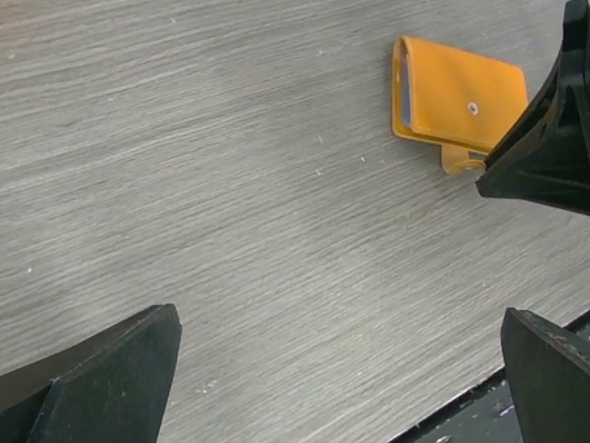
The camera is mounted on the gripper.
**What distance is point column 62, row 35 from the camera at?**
The depth is 331 millimeters.

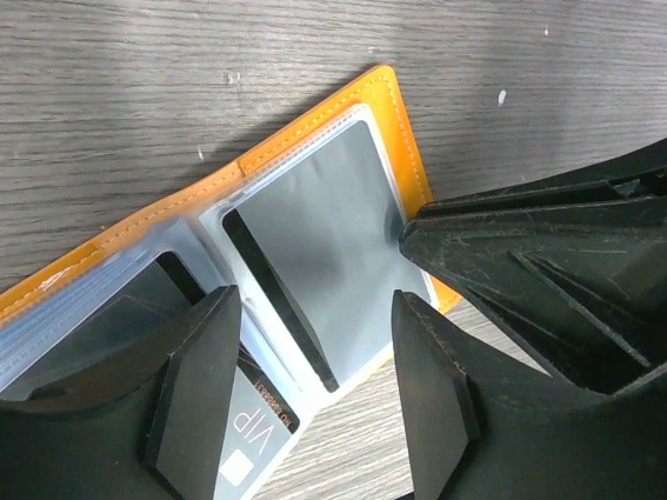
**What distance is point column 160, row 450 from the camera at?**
The depth is 76 millimeters.

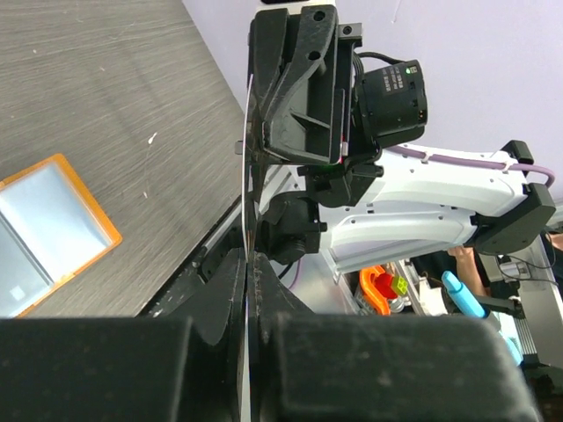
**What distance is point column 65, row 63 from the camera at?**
The depth is 417 millimeters.

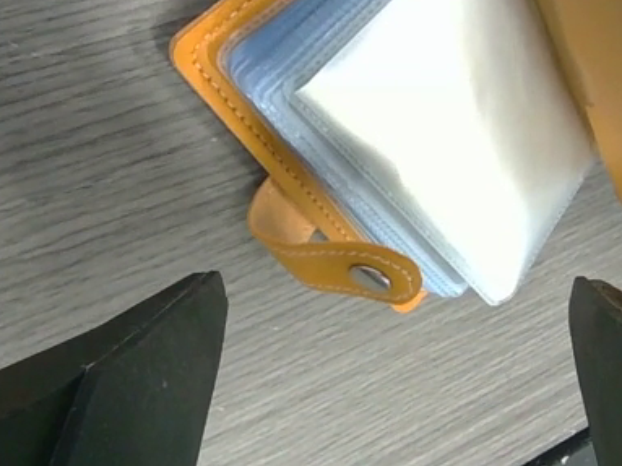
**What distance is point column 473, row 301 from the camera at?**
The depth is 219 millimeters.

